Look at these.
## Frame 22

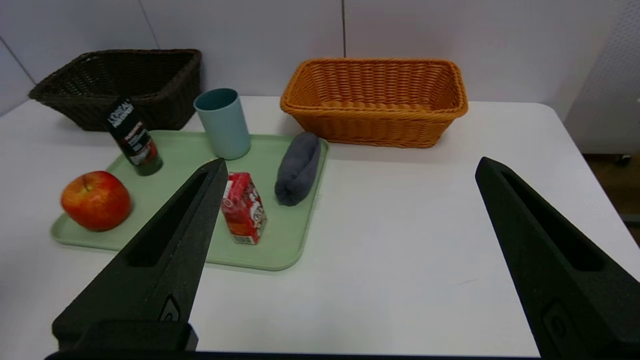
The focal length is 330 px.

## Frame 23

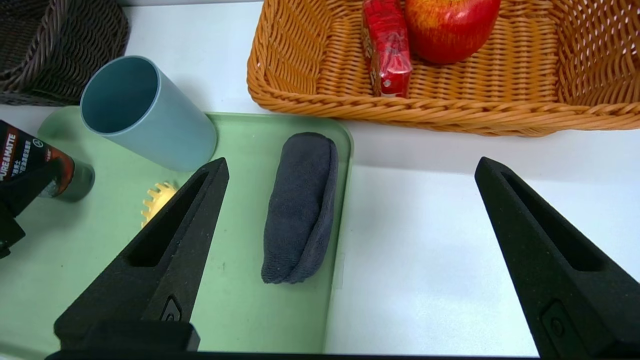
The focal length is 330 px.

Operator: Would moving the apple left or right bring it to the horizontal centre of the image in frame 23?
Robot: Left
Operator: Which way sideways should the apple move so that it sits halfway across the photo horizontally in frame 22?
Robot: Right
